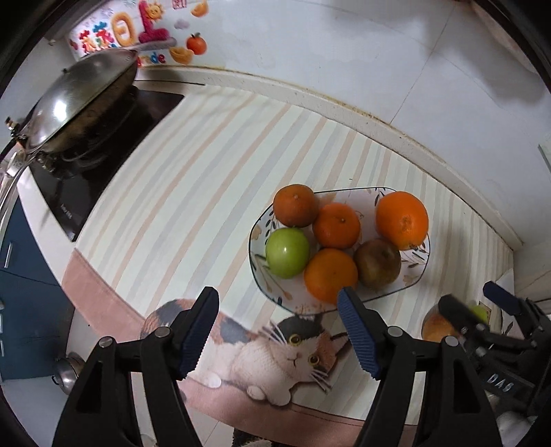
- measured depth of the spot at pixel <151, 181>: 0.312 m
- farther target (the spot at pixel <262, 69>, the spot at pixel <412, 215>): The spot at pixel <262, 69>
- distance from camera to the spot at pixel <134, 338>: 0.233 m
- the spot at pixel <164, 368> camera depth: 0.055 m
- real distance the spot at pixel <134, 338> to the spot at pixel <412, 215>: 0.423 m
- distance from camera to the spot at pixel <421, 188>: 0.341 m
- Distance (the spot at pixel <151, 181>, the spot at pixel <268, 193>): 0.206 m
